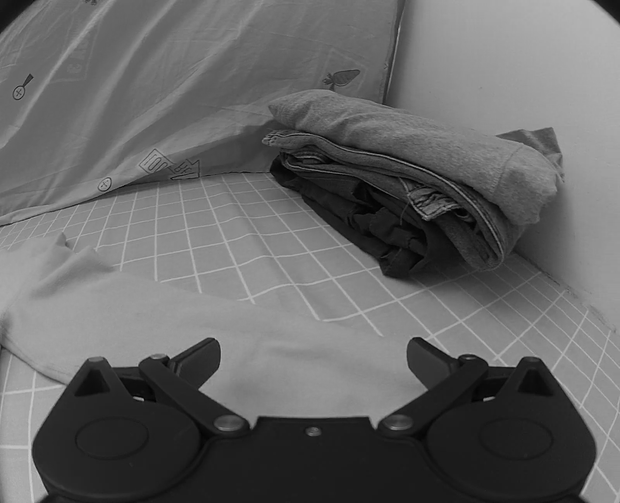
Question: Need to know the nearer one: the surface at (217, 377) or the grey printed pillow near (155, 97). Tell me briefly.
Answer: The nearer one is the surface at (217, 377).

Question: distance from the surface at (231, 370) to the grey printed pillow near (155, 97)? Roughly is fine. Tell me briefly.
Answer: Roughly 17 inches in a straight line.

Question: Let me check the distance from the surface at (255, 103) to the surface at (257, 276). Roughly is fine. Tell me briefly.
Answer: Somewhere around 13 inches.

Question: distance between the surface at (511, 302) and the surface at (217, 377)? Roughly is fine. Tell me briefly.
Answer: ~11 inches

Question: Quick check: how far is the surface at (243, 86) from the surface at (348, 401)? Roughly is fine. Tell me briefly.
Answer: Just about 18 inches.

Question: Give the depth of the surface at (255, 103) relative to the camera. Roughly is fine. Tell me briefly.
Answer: 16 inches, roughly.

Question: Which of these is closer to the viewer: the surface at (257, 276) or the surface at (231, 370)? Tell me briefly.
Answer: The surface at (231, 370) is nearer the lens.

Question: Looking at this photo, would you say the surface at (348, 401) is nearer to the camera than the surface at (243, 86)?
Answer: yes

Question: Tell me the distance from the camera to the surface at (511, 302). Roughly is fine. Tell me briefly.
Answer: Approximately 10 inches.

